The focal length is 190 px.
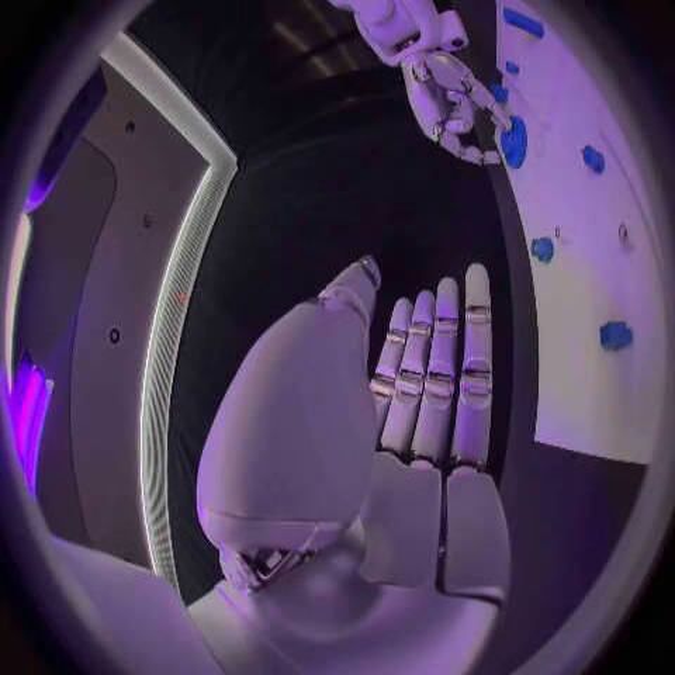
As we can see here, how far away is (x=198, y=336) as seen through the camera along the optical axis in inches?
37.10

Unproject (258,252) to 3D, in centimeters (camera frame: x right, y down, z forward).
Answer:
(-39.6, -33.0, 83.7)

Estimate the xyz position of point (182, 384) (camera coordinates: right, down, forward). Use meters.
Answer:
(-1.014, 0.240, 0.960)

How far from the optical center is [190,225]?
3.483 feet

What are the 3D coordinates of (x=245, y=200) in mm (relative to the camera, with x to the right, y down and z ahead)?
(-607, -706, 1015)

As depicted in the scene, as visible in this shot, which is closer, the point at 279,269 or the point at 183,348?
the point at 279,269

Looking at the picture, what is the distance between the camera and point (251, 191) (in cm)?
100.9

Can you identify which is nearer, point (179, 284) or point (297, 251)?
point (297, 251)

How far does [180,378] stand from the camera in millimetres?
979

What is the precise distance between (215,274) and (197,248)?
39.7 cm

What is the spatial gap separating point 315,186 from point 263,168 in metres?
0.593

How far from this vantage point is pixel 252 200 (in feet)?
3.202

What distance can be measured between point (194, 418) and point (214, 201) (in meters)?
1.271

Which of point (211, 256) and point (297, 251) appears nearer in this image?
point (297, 251)

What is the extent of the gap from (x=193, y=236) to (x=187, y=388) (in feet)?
2.859

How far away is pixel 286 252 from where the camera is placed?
75.0cm

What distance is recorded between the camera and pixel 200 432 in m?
0.819

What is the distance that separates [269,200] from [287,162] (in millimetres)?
235

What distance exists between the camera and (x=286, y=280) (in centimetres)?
72.1

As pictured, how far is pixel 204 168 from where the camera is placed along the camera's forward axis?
1097 millimetres

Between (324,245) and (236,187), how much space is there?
1.041 meters
